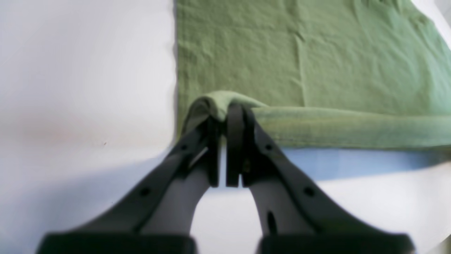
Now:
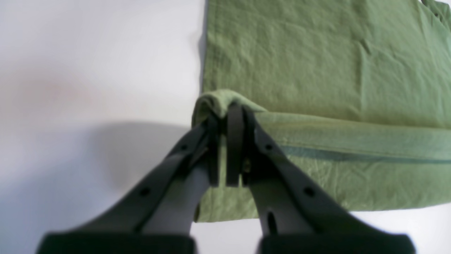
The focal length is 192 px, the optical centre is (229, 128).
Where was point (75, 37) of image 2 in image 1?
[85, 45]
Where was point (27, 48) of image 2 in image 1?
[54, 55]
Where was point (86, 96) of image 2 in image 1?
[93, 80]
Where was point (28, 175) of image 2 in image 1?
[58, 129]
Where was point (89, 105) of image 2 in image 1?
[96, 85]
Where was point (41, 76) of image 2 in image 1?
[64, 70]
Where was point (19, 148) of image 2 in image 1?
[51, 114]
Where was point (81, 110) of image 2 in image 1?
[91, 89]
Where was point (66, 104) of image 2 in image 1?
[81, 86]
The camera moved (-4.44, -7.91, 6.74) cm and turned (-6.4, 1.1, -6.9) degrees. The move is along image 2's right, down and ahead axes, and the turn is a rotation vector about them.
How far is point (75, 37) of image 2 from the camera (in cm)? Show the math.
Match in image 1: (85, 45)
Lens distortion: small
Corrected for the turn = (85, 45) rotated by (6.4, -1.1, 6.9) degrees = (83, -2)
Shift in y = -2 - 37 = -39 px
Pixels from centre = -2 - 128 = -130 px
Depth = (focal length * move down - pixels from centre * move ahead) / shift = (192 * (-7.91) - (-130) * 6.74) / (-39) = (-1518.72 - (-876.2)) / (-39) = -642.52 / (-39) = 16.5 cm
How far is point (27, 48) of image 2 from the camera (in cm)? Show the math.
Match in image 1: (54, 55)
Lens distortion: too large to triangulate
Depth ~ 15.7 cm
